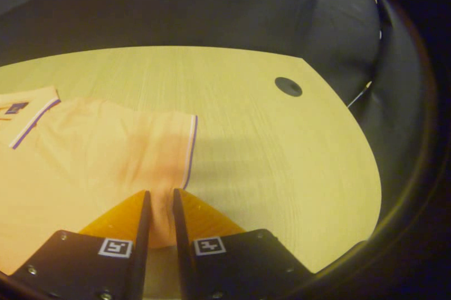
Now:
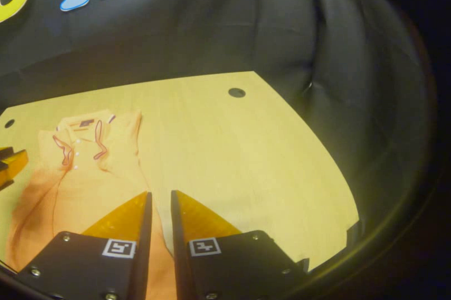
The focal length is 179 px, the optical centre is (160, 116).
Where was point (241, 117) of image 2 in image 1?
[299, 144]
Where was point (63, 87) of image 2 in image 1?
[20, 53]
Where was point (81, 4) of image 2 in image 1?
out of view
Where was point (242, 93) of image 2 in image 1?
[294, 91]
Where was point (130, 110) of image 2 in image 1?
[84, 96]
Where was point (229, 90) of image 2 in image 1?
[273, 82]
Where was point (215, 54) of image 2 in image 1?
[253, 19]
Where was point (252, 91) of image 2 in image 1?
[308, 91]
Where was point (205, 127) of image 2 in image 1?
[229, 163]
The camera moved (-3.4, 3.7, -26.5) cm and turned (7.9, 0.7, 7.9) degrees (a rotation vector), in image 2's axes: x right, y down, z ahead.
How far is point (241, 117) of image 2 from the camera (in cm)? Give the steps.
Same point in image 1: (299, 144)
Lens distortion: too large to triangulate
Estimated depth ≈ 43.3 cm
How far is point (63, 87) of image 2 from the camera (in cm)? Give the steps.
Same point in image 1: (20, 53)
Lens distortion: too large to triangulate
Estimated depth ≈ 65.7 cm
